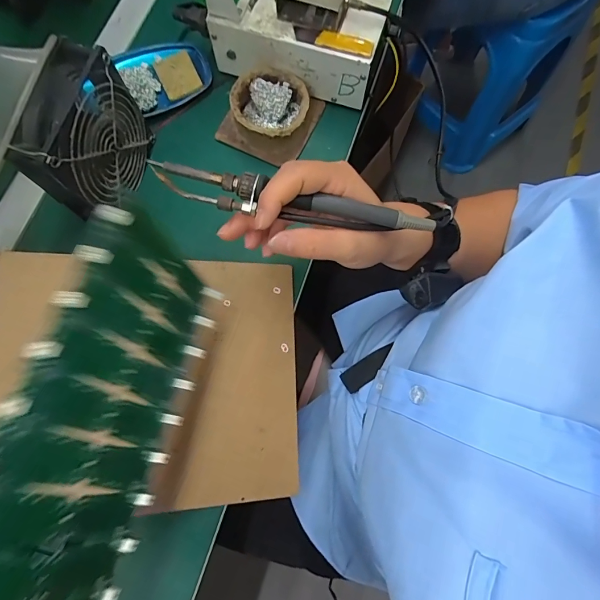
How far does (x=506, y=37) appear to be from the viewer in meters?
0.864

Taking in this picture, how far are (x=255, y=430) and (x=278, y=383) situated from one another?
0.159 feet

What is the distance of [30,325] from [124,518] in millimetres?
173

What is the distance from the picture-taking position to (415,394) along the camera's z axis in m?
0.243

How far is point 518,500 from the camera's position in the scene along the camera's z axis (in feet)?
0.601

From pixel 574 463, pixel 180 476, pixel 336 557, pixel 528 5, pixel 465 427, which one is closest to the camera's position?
pixel 574 463

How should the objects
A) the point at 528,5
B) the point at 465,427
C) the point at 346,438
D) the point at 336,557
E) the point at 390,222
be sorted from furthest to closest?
the point at 528,5 → the point at 336,557 → the point at 346,438 → the point at 390,222 → the point at 465,427

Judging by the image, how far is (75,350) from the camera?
32.2cm

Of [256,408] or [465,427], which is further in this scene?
[256,408]

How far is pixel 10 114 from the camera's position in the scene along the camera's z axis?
0.918 ft

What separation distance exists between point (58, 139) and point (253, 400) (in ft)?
0.892

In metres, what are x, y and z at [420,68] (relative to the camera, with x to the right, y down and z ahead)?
(0.413, -0.792, 1.268)

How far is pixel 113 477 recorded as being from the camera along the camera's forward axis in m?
0.222

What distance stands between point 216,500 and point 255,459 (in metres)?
0.046

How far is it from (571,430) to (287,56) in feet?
1.362

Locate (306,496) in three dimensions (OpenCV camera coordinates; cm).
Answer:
(0.9, 24.9, 47.1)

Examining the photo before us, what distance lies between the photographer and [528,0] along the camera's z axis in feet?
2.588

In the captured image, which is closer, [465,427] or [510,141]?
[465,427]

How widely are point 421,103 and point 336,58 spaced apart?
2.762 feet

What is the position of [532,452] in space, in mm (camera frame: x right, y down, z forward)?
(122, 81, 193)

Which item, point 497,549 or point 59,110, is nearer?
point 497,549

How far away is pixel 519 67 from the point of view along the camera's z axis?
3.179ft

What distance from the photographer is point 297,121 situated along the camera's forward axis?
39.8 cm
